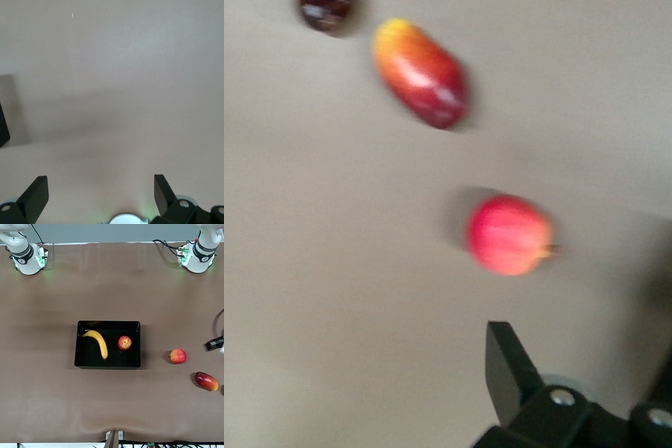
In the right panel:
[request] Relative to the gripper, how far over to the left or right is the round fruit at column 508, row 234? (Unit: cm)
[reply] right by 13.0 cm
[request] How far past the fingertips, in the pointing direction, is the round fruit at column 508, row 234? (Unit: cm)
[reply] 26.0 cm
